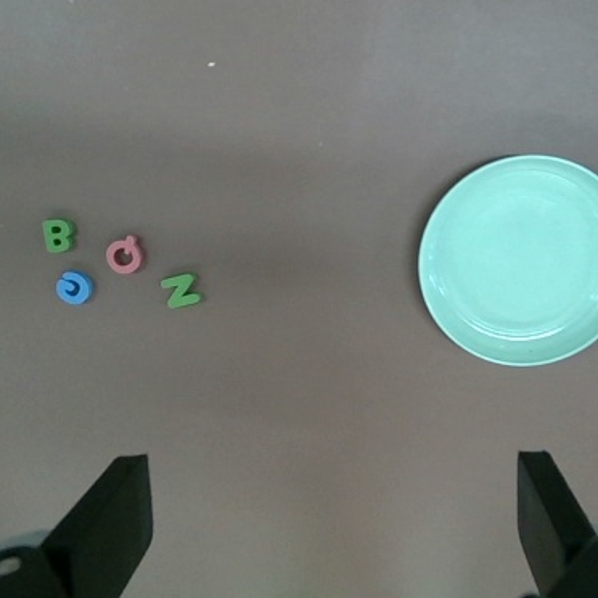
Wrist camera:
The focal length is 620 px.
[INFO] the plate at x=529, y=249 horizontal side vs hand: Right
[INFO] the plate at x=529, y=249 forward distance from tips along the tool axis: 42.0 centimeters
